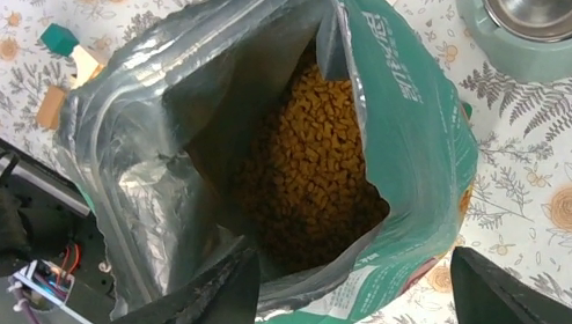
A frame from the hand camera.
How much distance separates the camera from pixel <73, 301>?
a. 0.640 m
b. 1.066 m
a
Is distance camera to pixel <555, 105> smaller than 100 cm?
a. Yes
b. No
a
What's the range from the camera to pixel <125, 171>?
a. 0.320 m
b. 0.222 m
b
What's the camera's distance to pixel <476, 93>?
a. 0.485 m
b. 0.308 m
a
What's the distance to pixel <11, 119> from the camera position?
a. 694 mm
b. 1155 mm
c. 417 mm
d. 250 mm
a
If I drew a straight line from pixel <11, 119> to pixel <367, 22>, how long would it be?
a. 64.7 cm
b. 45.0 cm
a
